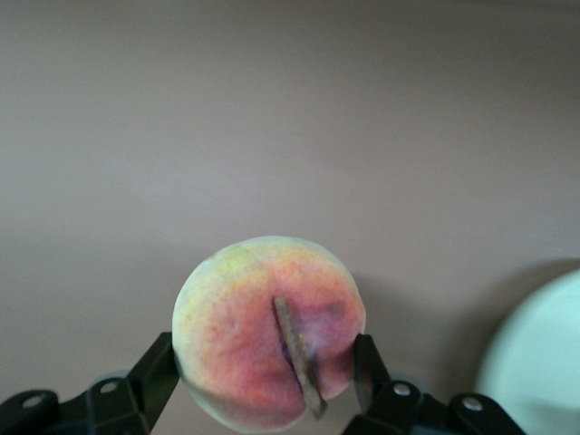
Operator: Please give distance of the mint plate at (544,362) from the peach at (246,335). [centimetres]
Robot: 24.0 cm
Operator: Guess how far the mint plate at (544,362) is from the lens. [centimetres]
Robot: 25.1 cm
Operator: I want the one farther from the camera, the spot at (369,203) or the spot at (299,350).
Robot: The spot at (369,203)
Operator: What is the distance between the camera and the peach at (246,335) (centimetres)?
Robot: 13.2 cm
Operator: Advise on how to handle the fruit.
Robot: Grip it gently and set it down softly, since too much squeezing could bruise it.
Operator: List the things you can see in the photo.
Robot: A peach held between two black gripper fingers, and part of a pale mint-coloured round object that looks like a plate.
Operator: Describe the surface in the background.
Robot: It is a plain, smooth, greyish-beige surface with soft shadows on it.
